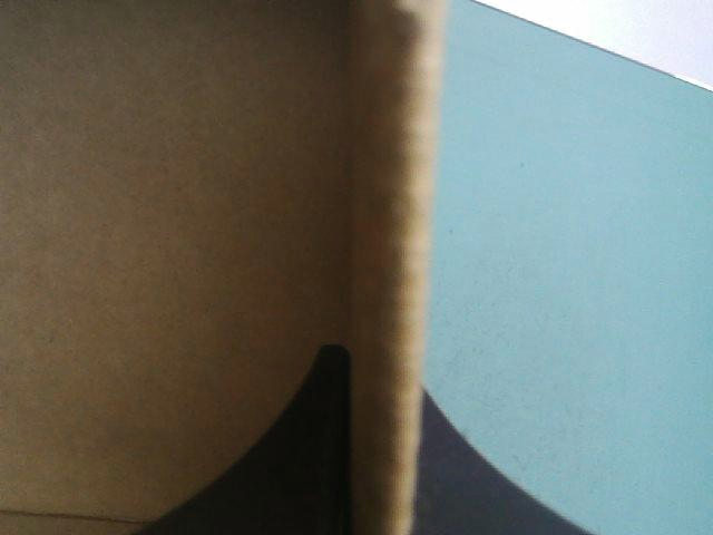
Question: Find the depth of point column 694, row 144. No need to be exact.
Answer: ~49 cm

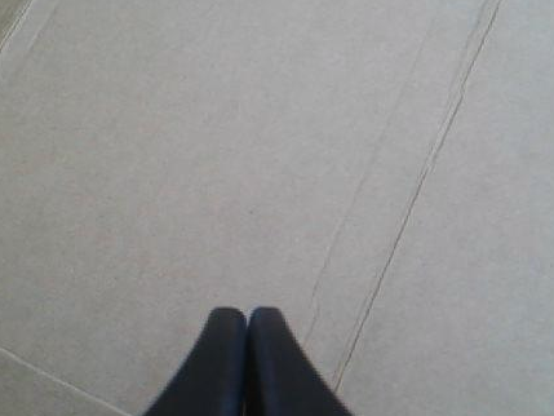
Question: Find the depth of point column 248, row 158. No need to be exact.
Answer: ~26 cm

